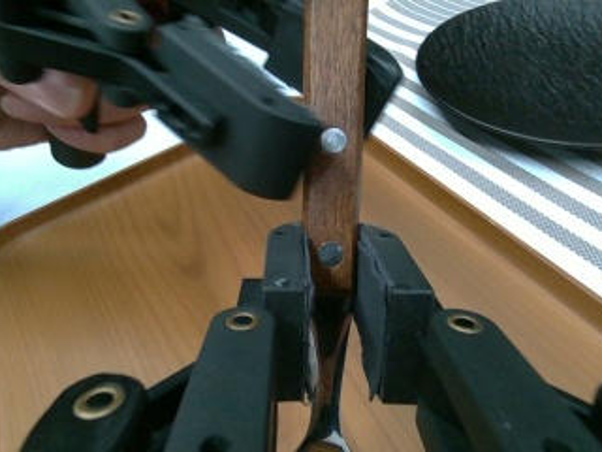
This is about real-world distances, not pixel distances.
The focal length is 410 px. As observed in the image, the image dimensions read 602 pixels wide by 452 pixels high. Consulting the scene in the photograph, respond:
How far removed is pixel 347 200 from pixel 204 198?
204 millimetres

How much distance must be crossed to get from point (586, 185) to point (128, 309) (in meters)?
0.272

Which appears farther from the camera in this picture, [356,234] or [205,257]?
[205,257]

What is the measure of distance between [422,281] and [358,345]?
0.419ft

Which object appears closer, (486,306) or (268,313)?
(268,313)

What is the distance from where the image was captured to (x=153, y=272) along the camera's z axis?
23.8 centimetres

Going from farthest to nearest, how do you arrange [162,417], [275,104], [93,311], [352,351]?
[93,311] → [352,351] → [275,104] → [162,417]

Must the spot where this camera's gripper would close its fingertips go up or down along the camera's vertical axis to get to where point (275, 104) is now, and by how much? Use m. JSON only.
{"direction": "up", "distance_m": 0.031}

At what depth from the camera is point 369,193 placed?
10.08 inches

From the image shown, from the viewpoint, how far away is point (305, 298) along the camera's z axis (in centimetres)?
7.1

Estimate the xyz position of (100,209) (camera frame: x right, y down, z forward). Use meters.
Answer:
(-0.140, -0.011, 0.280)

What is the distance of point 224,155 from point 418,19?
39.7 centimetres

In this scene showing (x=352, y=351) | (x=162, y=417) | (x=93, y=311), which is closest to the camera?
(x=162, y=417)

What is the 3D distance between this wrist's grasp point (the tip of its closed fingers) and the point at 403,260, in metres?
0.035

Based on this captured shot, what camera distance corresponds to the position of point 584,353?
0.176 m

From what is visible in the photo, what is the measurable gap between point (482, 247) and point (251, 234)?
0.424 ft

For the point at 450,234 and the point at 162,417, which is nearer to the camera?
the point at 162,417

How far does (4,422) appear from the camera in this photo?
0.190 meters

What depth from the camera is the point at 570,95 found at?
287mm

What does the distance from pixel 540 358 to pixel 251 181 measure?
0.516ft

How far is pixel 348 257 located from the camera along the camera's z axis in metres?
0.088

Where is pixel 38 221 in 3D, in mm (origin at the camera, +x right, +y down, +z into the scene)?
(-181, -3, 275)

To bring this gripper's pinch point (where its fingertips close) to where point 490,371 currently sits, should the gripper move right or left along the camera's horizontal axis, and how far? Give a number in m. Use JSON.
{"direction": "right", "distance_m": 0.020}

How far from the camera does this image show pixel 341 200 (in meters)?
0.085

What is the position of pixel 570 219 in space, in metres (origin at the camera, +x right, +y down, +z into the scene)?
(0.148, -0.004, 0.228)

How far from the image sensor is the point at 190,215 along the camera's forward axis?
265mm

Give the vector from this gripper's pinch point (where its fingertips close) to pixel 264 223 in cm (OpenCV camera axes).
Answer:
(-2.8, -0.8, 13.9)
